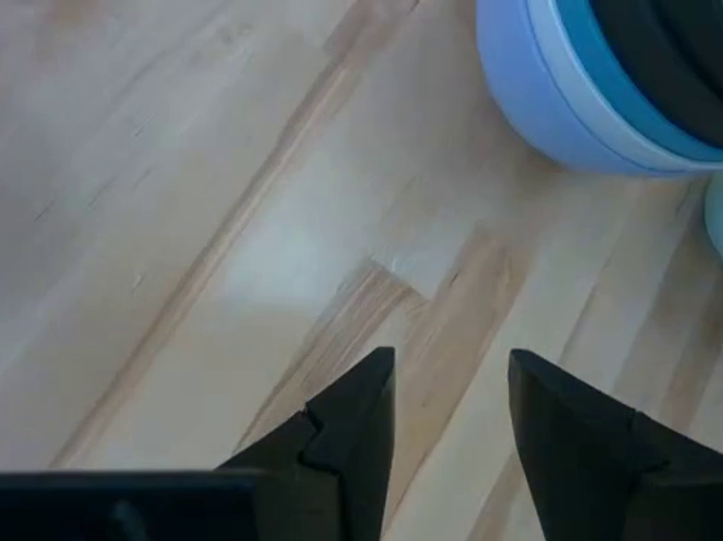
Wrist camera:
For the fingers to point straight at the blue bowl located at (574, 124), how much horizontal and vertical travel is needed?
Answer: Shift 55 millimeters to the right and 48 millimeters up.
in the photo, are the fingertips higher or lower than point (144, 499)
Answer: The fingertips are higher in the photo.
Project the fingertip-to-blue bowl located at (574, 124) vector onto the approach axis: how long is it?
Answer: 111 millimeters forward.
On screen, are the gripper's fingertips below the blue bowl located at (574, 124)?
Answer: Yes.
